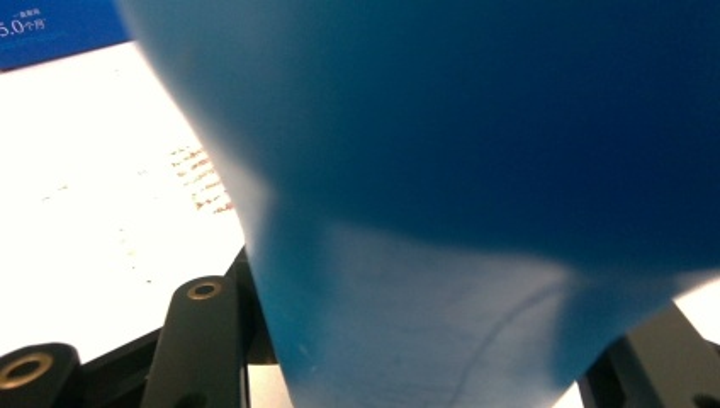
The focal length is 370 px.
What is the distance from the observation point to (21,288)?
0.585ft

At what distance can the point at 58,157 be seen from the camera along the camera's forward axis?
0.241 m

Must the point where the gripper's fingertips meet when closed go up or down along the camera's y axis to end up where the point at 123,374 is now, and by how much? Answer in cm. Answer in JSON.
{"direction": "down", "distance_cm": 2.6}

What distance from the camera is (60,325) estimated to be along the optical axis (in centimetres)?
16.6

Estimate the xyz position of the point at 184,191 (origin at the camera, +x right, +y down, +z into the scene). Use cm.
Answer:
(-10.6, -0.7, 22.3)

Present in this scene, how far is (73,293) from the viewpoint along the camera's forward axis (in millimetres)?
177

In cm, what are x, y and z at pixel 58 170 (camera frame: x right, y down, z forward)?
(-19.2, -2.1, 23.3)

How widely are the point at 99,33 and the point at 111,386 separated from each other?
0.380 meters

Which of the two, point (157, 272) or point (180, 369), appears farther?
point (157, 272)

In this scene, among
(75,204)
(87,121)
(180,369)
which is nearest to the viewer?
(180,369)

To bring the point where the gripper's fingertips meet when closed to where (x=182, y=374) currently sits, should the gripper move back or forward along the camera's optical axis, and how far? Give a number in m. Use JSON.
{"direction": "back", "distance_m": 0.055}

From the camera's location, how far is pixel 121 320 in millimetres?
168

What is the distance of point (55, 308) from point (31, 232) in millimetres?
58

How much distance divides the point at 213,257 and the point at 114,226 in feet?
0.207

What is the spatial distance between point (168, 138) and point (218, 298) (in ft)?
0.713

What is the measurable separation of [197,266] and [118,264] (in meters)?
0.041

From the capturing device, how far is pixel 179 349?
0.205 ft

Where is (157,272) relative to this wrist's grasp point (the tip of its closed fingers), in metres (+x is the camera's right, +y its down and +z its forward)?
(-0.111, 0.028, 0.073)

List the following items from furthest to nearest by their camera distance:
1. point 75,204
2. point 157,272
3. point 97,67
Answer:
point 97,67 > point 75,204 > point 157,272

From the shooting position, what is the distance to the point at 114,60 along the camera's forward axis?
330 mm

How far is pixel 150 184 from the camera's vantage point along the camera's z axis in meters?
0.226

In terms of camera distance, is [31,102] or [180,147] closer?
[180,147]

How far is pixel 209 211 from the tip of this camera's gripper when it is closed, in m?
0.138

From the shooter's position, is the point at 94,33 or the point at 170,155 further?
the point at 94,33

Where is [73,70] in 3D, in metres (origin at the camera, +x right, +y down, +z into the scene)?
(-0.247, -0.115, 0.317)

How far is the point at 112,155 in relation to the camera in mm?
244

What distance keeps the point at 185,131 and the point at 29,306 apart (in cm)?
13.7
